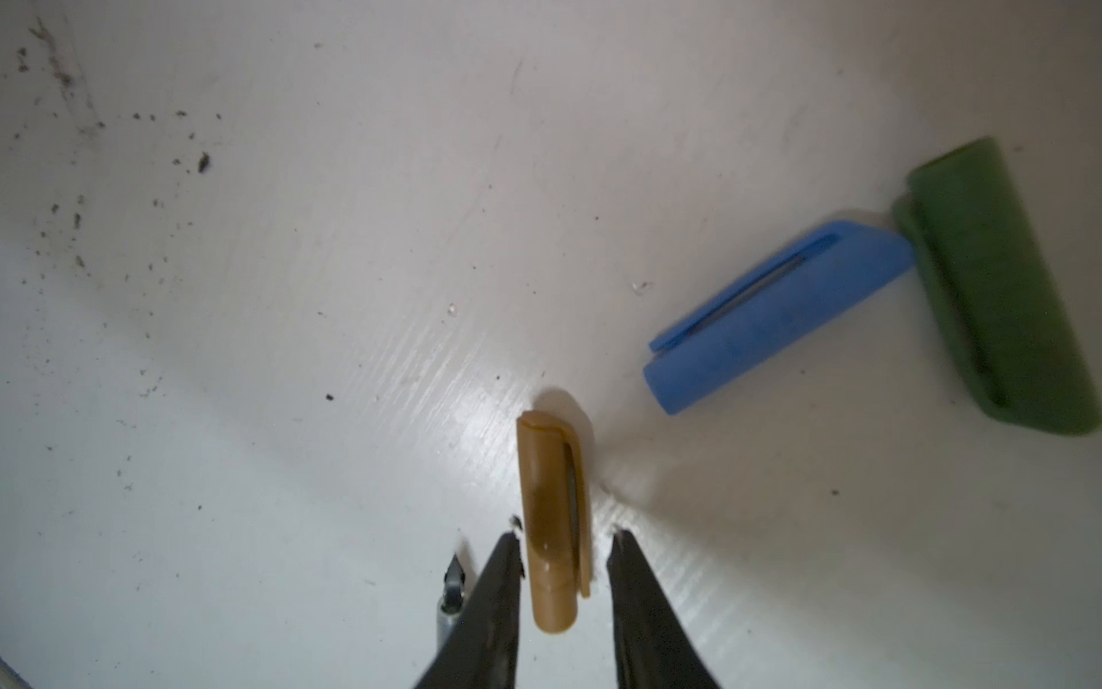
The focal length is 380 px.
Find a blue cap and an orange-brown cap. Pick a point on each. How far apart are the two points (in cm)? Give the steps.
Blue cap: pixel (775, 316), depth ≈ 8.4 cm
Orange-brown cap: pixel (551, 524), depth ≈ 10.3 cm
Difference across the image ≈ 7.1 cm
Depth difference = 10.3 - 8.4 = 1.9 cm
Distance = sqrt(difference across the image^2 + depth difference^2) = sqrt(7.1^2 + 1.9^2) = 7.3 cm
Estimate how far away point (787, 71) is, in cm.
8.4
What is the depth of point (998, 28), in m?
0.08
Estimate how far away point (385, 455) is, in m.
0.12
